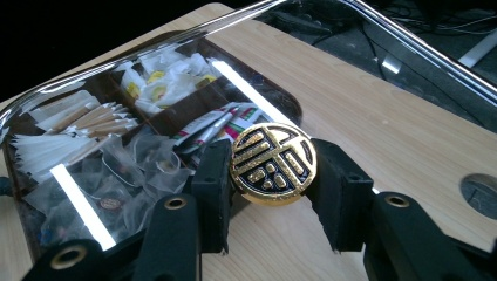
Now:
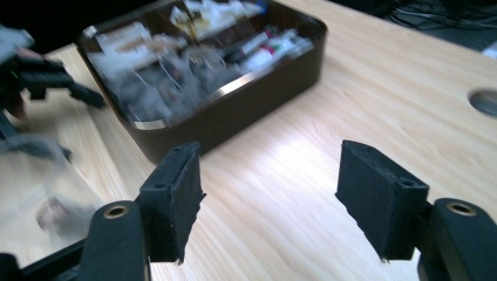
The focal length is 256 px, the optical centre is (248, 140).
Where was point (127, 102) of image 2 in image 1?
[57, 222]
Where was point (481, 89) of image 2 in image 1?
[475, 174]
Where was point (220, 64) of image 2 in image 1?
[173, 161]
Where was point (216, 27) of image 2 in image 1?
[171, 99]
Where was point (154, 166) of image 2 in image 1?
out of view
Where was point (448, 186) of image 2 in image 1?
out of view
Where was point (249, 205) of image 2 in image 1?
out of view
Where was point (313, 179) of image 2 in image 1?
out of view
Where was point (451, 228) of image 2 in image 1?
on the gripper
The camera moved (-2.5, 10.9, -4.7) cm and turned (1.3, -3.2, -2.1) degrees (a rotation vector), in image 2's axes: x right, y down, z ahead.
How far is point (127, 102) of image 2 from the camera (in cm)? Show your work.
In image 1: (57, 222)
Lens distortion: small
Corrected for the turn = (57, 222) rotated by (-1.3, 3.2, 2.1) degrees = (74, 219)
Parallax in y = 219 - 102 = 117 px
Pixels from centre = 219 - 140 = 79 px
Depth = (focal length × move down - pixels from centre × move ahead) / parallax = (256 × 10.9 - 79 × (-4.7)) / 117 = (2790.4 - (-371.3)) / 117 = 3161.7 / 117 = 27.0 cm
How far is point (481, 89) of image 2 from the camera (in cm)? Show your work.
In image 1: (475, 174)
Lens distortion: small
Corrected for the turn = (475, 174) rotated by (-1.3, 3.2, 2.1) degrees = (501, 191)
Parallax in y = 191 - 89 = 102 px
Pixels from centre = 191 - 140 = 51 px
Depth = (focal length × move down - pixels from centre × move ahead) / parallax = (256 × 10.9 - 51 × (-4.7)) / 102 = (2790.4 - (-239.7)) / 102 = 3030.1 / 102 = 29.7 cm
